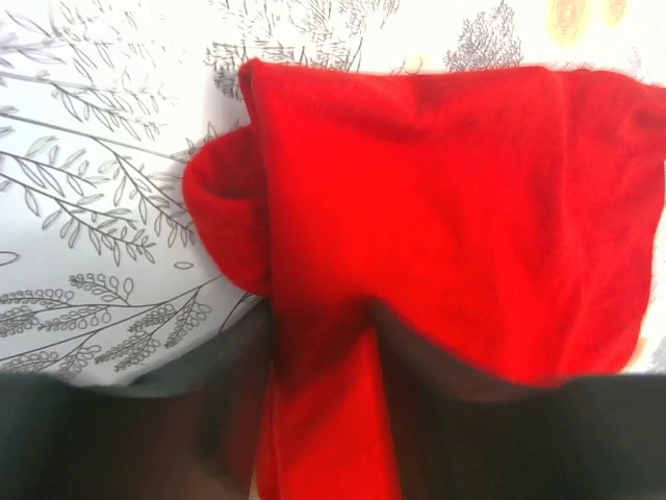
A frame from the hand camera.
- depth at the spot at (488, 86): 14.7 cm
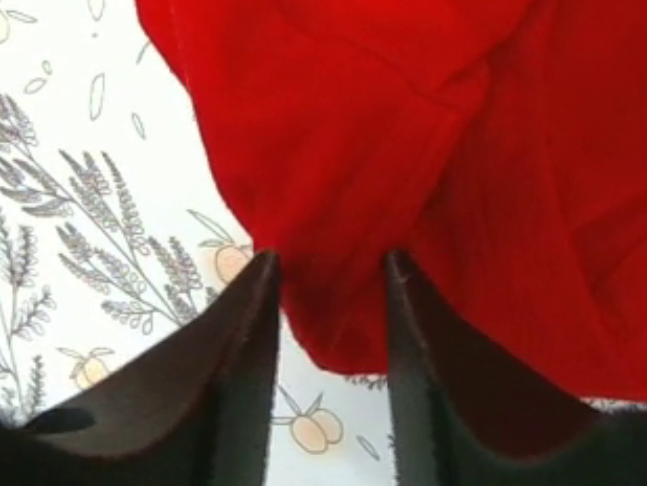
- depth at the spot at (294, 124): 16.9 cm
